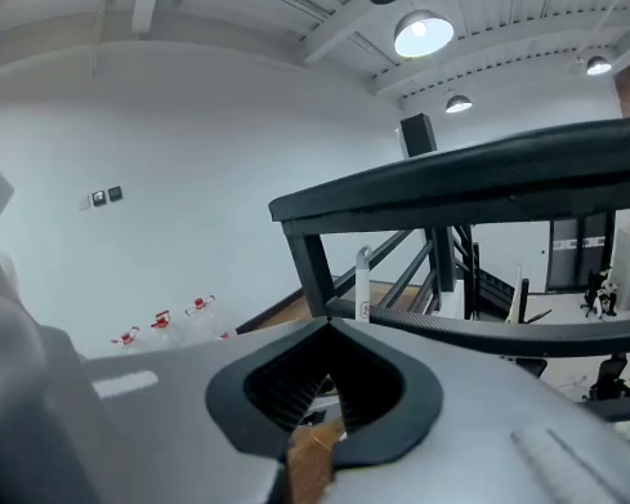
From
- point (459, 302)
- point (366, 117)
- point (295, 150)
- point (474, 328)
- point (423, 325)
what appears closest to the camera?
point (474, 328)

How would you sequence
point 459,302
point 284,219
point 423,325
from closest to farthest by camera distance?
point 423,325 < point 284,219 < point 459,302

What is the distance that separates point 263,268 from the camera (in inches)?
69.73

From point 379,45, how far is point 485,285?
5331 mm

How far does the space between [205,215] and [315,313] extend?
1.348 m

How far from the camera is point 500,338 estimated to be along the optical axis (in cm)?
17.2

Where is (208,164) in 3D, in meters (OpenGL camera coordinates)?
(-0.862, 0.663, -1.349)

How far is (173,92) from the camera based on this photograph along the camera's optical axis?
1.040 metres

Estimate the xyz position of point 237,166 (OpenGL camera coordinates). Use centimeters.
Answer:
(-67.3, 70.4, -150.9)

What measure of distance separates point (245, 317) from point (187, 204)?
3.430 ft

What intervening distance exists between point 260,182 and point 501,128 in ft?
16.815

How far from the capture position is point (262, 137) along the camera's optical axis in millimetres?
1612

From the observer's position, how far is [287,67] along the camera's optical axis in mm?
1652

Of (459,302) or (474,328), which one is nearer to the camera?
(474,328)

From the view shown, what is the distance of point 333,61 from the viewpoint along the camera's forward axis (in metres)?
2.086

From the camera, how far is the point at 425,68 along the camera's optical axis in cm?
208.4

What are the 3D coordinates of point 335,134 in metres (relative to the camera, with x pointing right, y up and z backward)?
(0.254, 1.547, -2.266)

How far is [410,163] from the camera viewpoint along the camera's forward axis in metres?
0.168

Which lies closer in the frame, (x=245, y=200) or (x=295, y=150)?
(x=245, y=200)

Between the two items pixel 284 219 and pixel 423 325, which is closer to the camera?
pixel 423 325

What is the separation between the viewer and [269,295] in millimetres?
1837

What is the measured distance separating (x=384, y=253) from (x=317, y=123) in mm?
2133

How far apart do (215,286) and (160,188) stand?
2.762 feet
